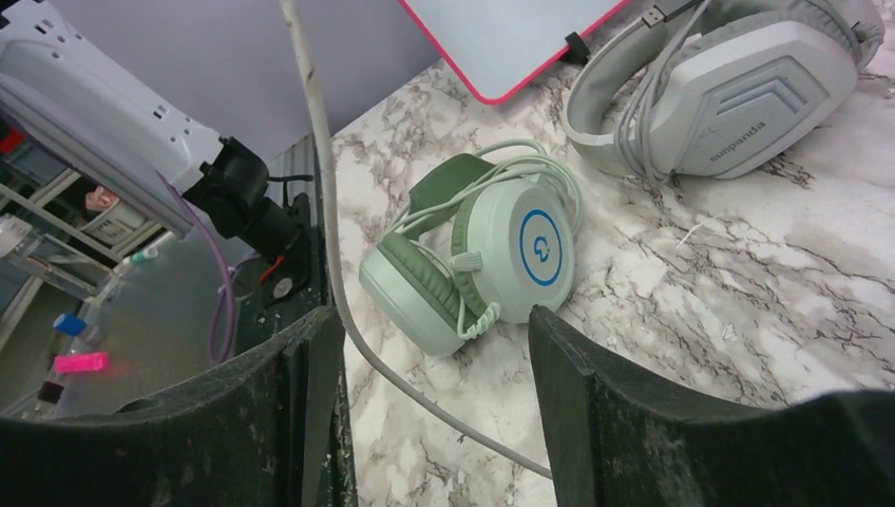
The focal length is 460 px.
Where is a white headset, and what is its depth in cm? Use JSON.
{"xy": [738, 90], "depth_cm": 27.1}
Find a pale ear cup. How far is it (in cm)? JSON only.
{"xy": [476, 303], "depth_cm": 30.2}
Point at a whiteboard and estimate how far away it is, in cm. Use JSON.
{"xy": [498, 37], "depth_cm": 51.3}
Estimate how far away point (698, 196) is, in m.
0.338
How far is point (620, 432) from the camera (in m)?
0.062
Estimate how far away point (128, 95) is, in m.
0.436
